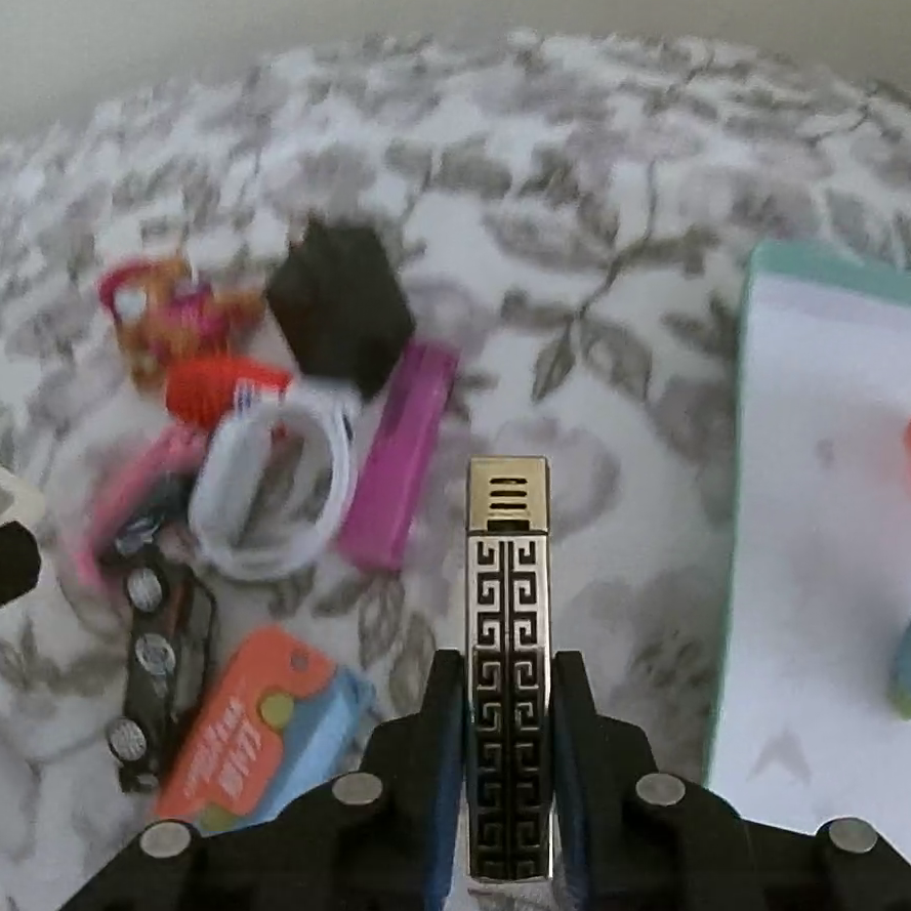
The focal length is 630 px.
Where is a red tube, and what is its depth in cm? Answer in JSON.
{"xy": [222, 387], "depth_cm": 20.1}
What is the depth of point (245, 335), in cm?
23.8
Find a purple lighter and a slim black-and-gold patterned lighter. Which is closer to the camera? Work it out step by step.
Purple lighter: pixel (402, 459), depth ~ 19.5 cm
Slim black-and-gold patterned lighter: pixel (509, 654), depth ~ 10.2 cm
Comparison: 10.2 < 19.5
Answer: slim black-and-gold patterned lighter
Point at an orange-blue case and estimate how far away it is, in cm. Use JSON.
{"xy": [263, 726], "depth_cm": 15.1}
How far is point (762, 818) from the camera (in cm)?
14.2
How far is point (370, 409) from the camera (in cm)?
21.5
